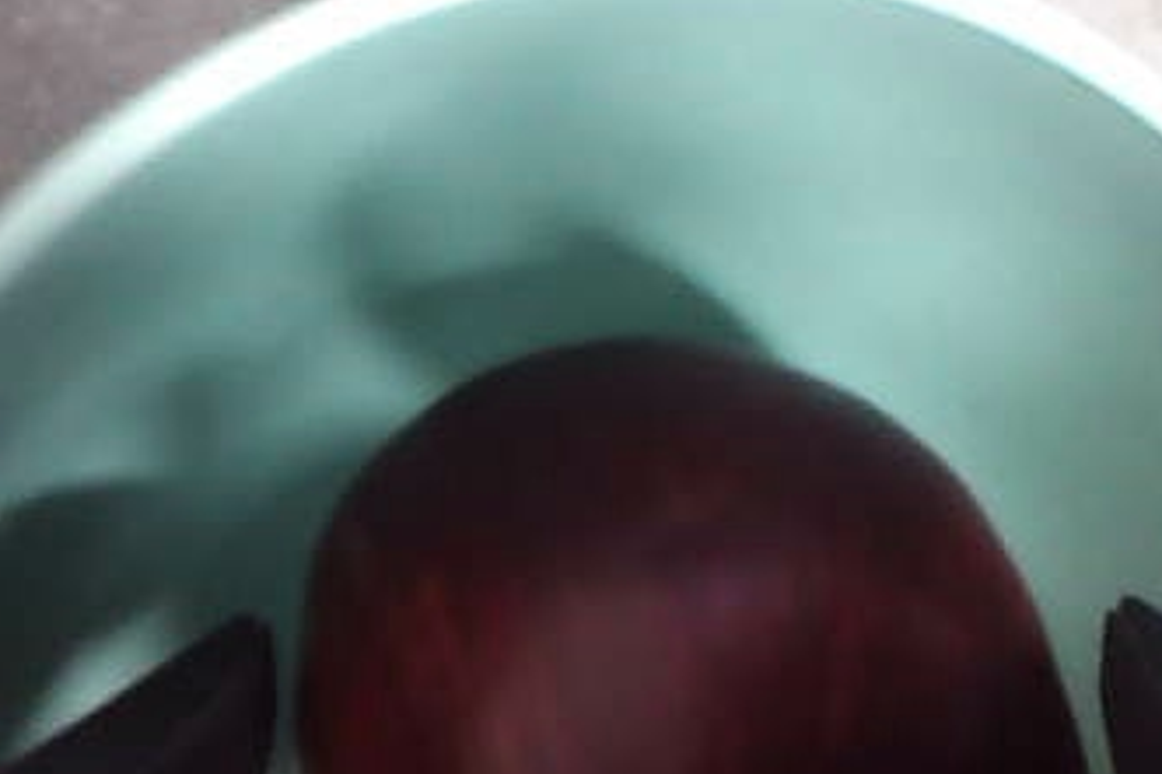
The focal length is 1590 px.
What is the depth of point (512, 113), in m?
0.12
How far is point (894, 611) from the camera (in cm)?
9.9
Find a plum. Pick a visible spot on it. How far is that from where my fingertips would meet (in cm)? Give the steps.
Where the fingertips would meet: pixel (707, 653), depth ≈ 12.3 cm
Plum: pixel (687, 744), depth ≈ 9.2 cm
Ahead = object depth - fingertip depth = 9.2 - 12.3 = -3.1 cm
Right of the fingertips ≈ -0.1 cm
Down from the fingertips ≈ -0.2 cm
Straight-line distance = √(ahead² + right² + down²) = √((-3.1)² + (-0.1)² + (-0.2)²) = 3.1 cm
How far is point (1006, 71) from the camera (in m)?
0.12
